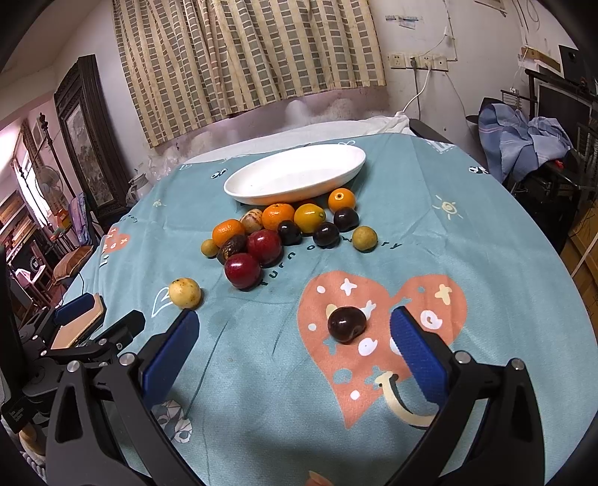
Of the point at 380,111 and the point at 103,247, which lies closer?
the point at 103,247

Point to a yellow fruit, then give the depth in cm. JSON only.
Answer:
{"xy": [184, 294], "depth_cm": 23.0}

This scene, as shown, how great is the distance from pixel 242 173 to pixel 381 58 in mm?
894

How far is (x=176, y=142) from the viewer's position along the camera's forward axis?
126.8 cm

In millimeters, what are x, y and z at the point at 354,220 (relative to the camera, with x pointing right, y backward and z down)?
(71, -275, -29)

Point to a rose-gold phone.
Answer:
(80, 325)

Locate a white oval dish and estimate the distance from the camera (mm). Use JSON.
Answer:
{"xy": [295, 176], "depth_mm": 434}

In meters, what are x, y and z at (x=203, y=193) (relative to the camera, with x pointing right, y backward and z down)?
(-0.216, -0.498, -0.118)

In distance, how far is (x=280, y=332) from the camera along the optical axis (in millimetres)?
192

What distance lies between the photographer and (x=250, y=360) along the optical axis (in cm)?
17.6

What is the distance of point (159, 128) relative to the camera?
1130 millimetres

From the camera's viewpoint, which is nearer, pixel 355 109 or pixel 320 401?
pixel 320 401

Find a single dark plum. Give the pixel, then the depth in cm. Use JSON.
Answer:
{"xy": [347, 323], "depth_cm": 16.8}

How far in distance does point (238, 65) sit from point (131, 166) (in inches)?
47.46

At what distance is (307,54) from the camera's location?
0.809 m

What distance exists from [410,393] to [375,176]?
315mm

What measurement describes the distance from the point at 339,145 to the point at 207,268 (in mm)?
353

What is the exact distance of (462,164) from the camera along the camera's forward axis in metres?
0.339

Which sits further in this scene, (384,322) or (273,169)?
(273,169)

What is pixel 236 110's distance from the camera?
0.992 m

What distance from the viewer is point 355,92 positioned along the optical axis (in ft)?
3.220
